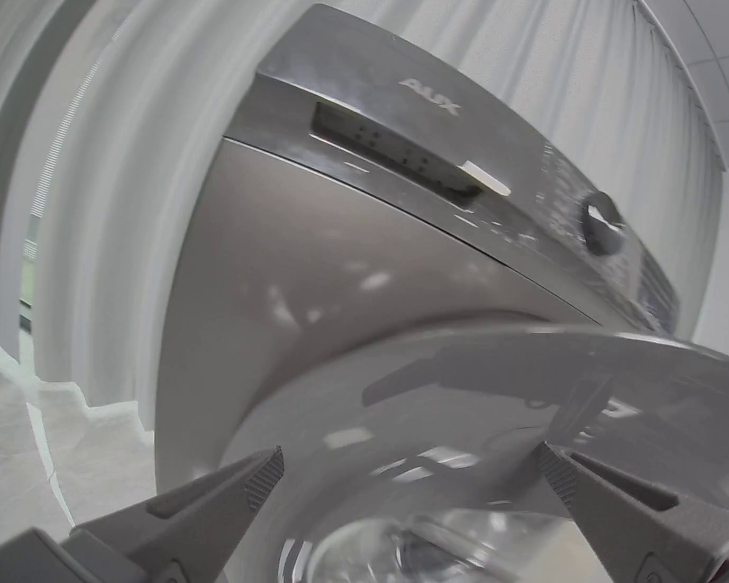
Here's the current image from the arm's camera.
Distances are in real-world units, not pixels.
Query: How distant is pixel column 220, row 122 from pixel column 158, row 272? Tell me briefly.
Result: Estimated: 10.5 cm.
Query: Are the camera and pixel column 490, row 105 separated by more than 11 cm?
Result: Yes
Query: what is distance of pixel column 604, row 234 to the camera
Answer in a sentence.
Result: I'd estimate 18.7 cm.
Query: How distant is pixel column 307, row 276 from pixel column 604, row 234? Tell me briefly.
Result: Around 25.2 cm.
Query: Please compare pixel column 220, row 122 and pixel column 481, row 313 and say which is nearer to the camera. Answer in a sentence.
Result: Pretty sure it's pixel column 220, row 122.
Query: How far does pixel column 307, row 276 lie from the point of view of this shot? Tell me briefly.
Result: 17.6 cm from the camera.
